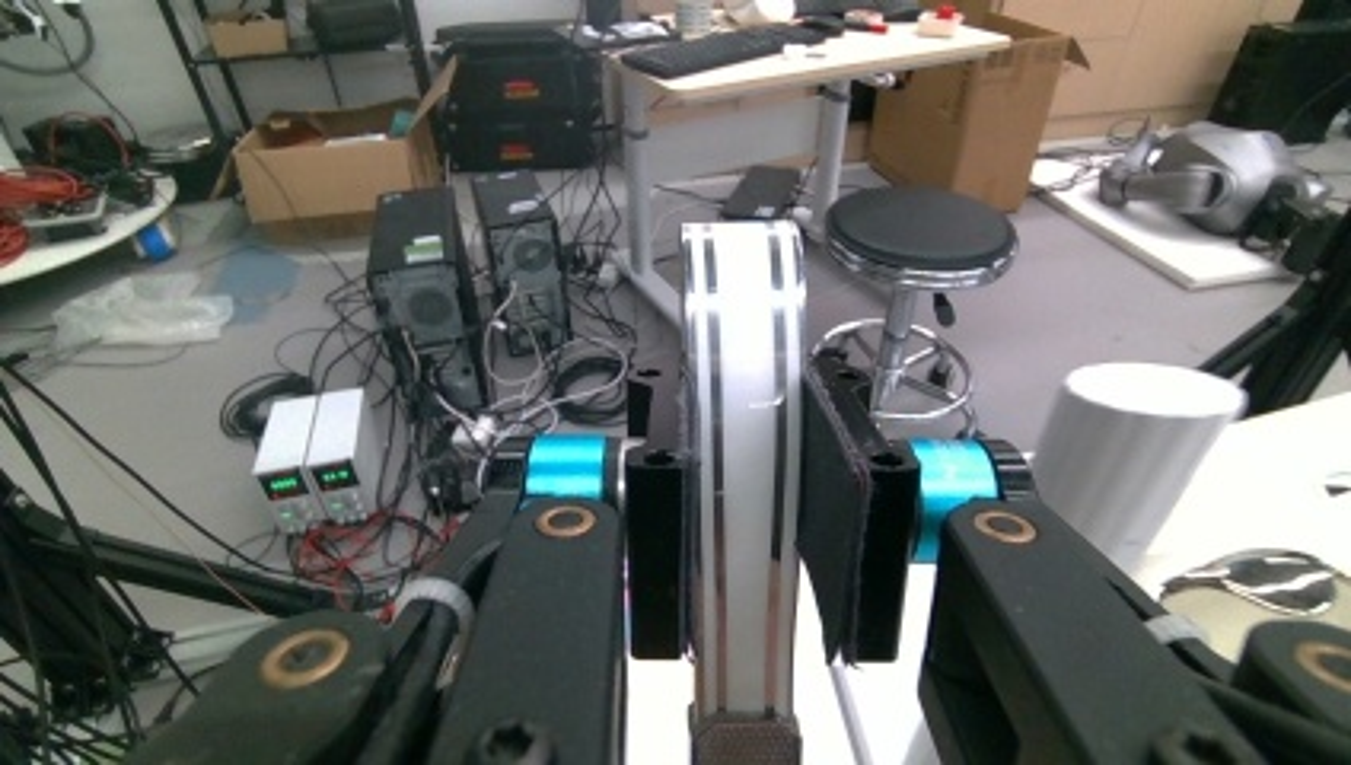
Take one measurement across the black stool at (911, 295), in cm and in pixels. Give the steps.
Actual size: about 44.6 cm
Endpoints: (893, 417), (927, 190)
Apparent size = sqrt((927 - 893)^2 + (417 - 190)^2) = 230 px
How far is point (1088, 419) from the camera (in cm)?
9.4
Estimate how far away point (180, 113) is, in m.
2.434
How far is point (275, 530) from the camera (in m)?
1.274
